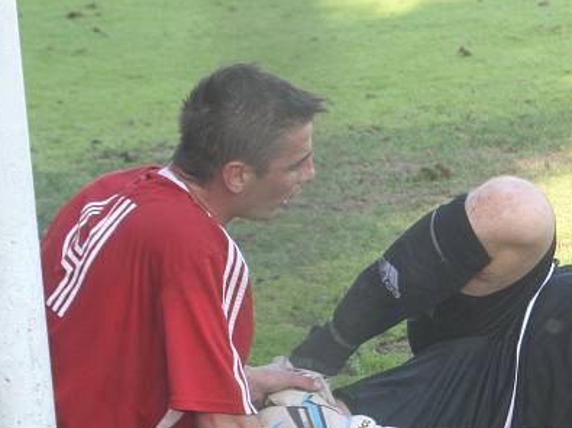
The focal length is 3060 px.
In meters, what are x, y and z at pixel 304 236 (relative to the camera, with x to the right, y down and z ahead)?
(0.07, 0.09, 11.99)

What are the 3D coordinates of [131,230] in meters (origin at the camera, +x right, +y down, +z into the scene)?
(-0.33, 0.04, 6.45)

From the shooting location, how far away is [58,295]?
22.0 feet

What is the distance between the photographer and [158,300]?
639 centimetres

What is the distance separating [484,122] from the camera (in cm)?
1499

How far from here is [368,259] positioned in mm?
11269

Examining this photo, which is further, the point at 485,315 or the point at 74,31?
the point at 74,31

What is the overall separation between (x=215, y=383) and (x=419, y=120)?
914 cm

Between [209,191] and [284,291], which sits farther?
[284,291]

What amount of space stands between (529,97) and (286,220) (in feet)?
12.3

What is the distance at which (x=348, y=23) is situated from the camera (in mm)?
20685

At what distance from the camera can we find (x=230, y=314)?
21.1ft

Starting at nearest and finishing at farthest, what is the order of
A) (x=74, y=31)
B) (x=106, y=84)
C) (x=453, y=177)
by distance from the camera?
1. (x=453, y=177)
2. (x=106, y=84)
3. (x=74, y=31)

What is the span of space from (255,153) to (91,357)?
0.58 meters

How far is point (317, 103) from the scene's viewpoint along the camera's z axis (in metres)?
6.86

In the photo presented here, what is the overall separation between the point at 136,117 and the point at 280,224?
13.5 feet

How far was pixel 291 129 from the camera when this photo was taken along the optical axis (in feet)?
22.1

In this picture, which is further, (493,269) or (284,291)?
(284,291)

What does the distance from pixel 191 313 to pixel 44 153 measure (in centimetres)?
883

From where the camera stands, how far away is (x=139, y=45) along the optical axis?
20.1 meters

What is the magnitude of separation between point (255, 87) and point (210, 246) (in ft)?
1.82

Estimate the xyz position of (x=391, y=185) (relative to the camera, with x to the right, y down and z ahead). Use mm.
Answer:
(452, -121, 13095)

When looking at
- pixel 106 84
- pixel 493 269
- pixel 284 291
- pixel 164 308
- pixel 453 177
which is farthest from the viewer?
pixel 106 84
